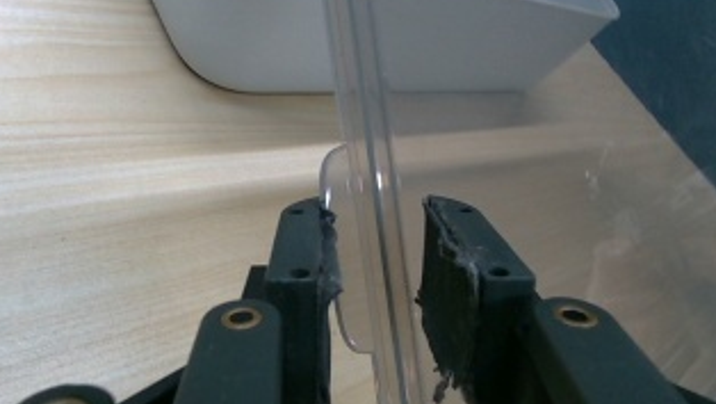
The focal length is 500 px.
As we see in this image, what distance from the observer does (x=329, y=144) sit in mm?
240

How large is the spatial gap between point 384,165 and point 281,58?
128mm

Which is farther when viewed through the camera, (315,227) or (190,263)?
(190,263)

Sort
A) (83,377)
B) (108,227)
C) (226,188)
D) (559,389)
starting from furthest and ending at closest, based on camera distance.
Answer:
(226,188), (108,227), (83,377), (559,389)

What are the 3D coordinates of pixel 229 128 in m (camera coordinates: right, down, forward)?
(-0.056, -0.031, 0.211)

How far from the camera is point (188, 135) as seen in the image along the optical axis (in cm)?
19.7

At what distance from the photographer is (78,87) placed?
0.594 ft

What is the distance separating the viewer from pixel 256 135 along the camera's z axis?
21.8cm

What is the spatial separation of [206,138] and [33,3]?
8.7 cm

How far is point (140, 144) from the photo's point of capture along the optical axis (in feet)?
0.595

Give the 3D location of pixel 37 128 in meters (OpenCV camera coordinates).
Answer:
(-0.109, -0.025, 0.163)

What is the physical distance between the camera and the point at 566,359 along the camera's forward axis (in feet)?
0.208

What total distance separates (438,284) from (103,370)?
0.329 ft

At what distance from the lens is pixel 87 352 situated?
134mm

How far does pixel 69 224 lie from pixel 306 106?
12.9 cm

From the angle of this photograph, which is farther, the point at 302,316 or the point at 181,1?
the point at 181,1

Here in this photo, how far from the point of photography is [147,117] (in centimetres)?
19.0

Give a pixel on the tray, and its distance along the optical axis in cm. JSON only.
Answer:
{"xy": [311, 33], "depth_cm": 20.5}
